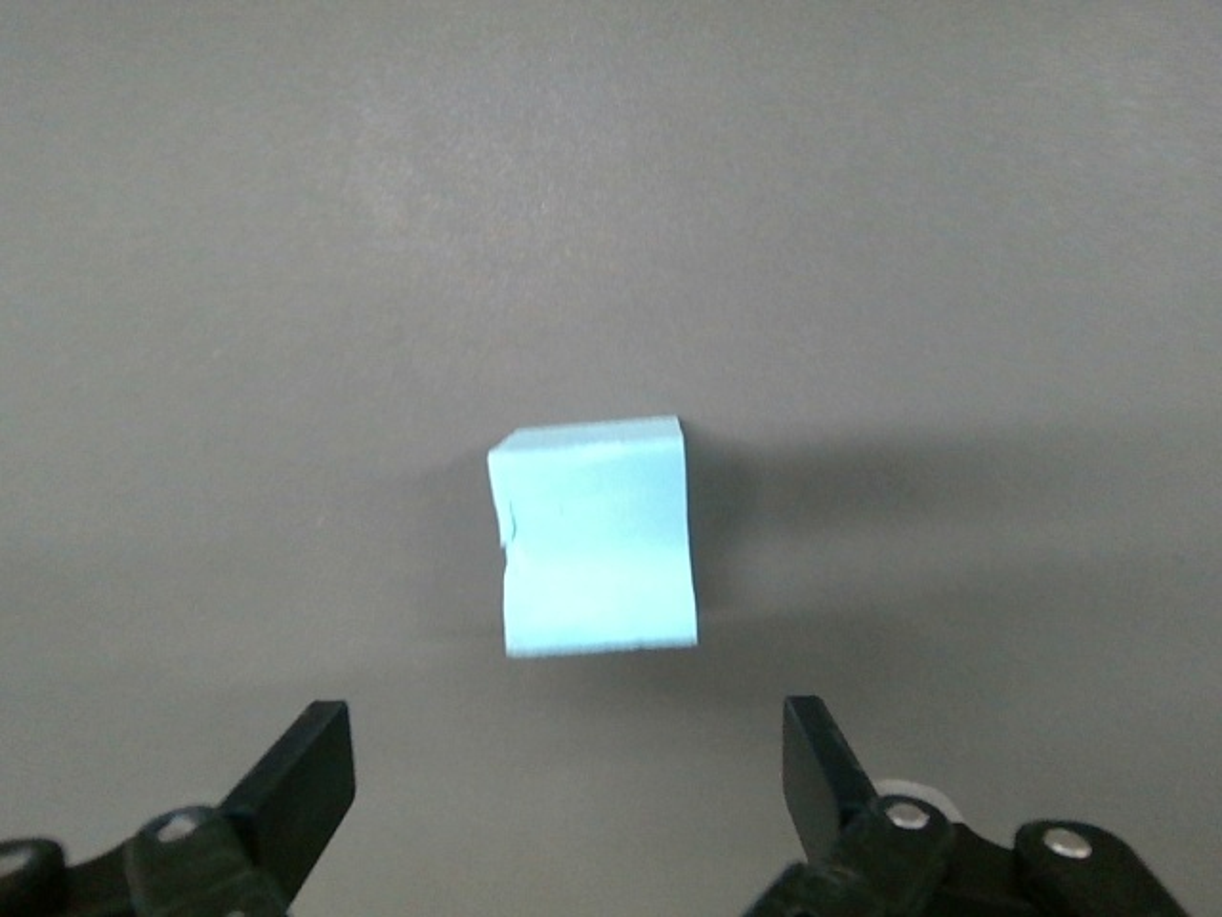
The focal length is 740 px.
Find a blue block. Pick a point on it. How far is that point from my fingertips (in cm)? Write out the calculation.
Where the fingertips would meet: pixel (570, 746), depth ≈ 16.4 cm
Blue block: pixel (587, 495), depth ≈ 21.4 cm
Ahead = object depth − fingertip depth = 21.4 − 16.4 = 5.0 cm
Right of the fingertips ≈ 0.2 cm
Down from the fingertips ≈ -5.4 cm
Total distance = √(ahead² + right² + down²) = √(5.0² + 0.2² + (-5.4)²) = 7.4 cm
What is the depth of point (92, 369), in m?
0.269
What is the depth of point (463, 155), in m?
0.253
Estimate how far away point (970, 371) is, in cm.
25.8
